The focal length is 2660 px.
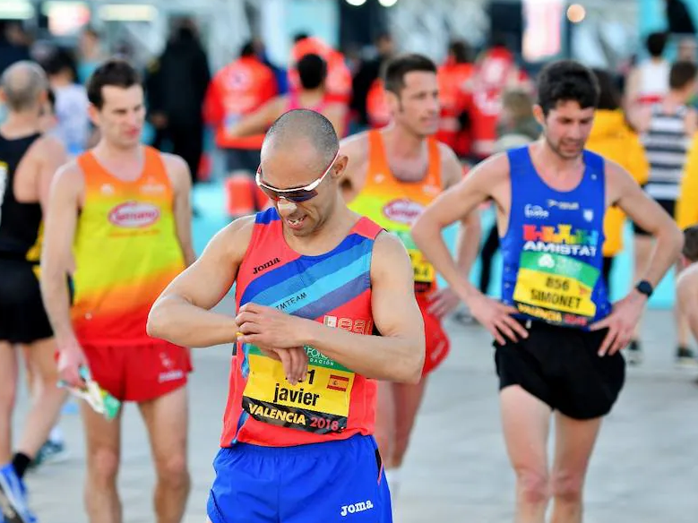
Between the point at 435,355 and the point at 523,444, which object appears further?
the point at 435,355

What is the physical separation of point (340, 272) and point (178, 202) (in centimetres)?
411

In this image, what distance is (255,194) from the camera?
28791 millimetres

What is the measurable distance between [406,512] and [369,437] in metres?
5.53

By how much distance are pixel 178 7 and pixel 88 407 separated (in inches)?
1316

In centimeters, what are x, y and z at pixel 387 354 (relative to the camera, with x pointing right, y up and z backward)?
(10, -23, -664)

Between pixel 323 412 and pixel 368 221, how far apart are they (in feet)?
1.79

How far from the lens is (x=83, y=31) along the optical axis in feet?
107

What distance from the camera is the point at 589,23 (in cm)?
5762

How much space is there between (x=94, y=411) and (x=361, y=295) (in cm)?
373

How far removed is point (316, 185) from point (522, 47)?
155 ft

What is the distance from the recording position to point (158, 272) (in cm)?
1087

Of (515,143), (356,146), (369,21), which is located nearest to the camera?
(356,146)

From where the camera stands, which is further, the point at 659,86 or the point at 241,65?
the point at 241,65

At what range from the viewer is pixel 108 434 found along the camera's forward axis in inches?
422

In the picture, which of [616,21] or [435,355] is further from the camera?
[616,21]

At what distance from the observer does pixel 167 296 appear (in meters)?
7.07

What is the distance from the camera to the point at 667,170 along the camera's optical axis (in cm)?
1997

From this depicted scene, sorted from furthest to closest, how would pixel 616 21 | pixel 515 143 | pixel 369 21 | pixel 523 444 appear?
pixel 616 21 → pixel 369 21 → pixel 515 143 → pixel 523 444

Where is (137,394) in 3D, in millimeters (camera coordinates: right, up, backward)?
(-853, -537, -10722)

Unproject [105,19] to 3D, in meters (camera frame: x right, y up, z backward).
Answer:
(-3.97, 3.95, -43.29)

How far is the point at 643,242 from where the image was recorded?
19.2 meters

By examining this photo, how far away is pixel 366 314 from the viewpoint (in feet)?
23.5
